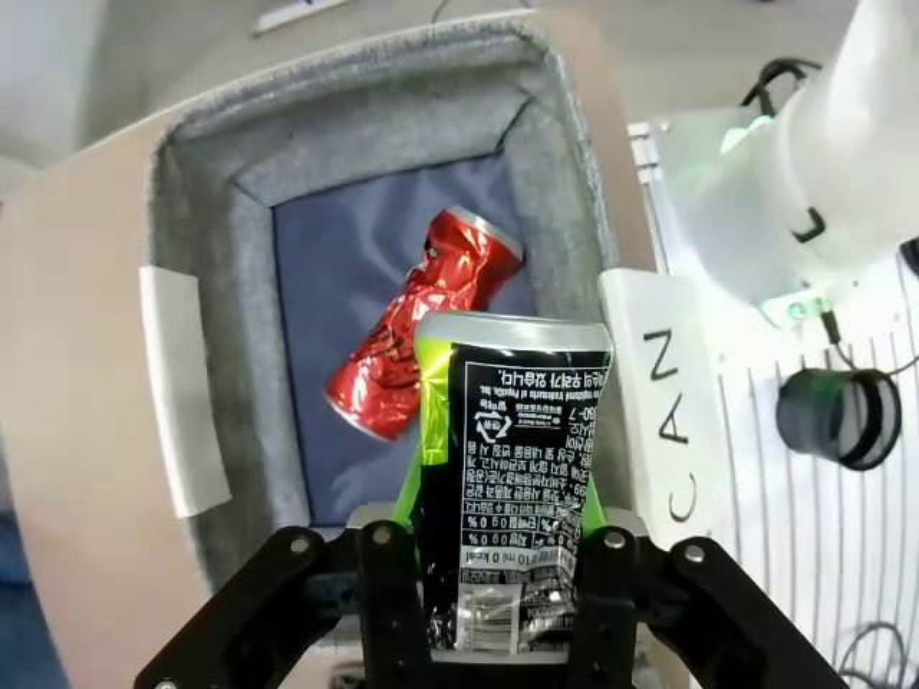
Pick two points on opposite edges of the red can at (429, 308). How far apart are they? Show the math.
True span ≈ 12.8 cm
Edge pixels: (350, 420), (490, 224)
Span in pixels = √((490 - 350)² + (420 - 224)²) = 241 px
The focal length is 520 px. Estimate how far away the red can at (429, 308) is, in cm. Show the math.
Distance from the camera = focal length · true span / span in pixels = 520 · 12.8 / 241 = 27.6 cm
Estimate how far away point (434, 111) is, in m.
0.276
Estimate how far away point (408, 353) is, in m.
0.268
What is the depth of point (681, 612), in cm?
9.7
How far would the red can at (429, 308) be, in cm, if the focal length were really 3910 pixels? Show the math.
Distance from the camera = focal length · true span / span in pixels = 3910 · 12.8 / 241 = 207.7 cm
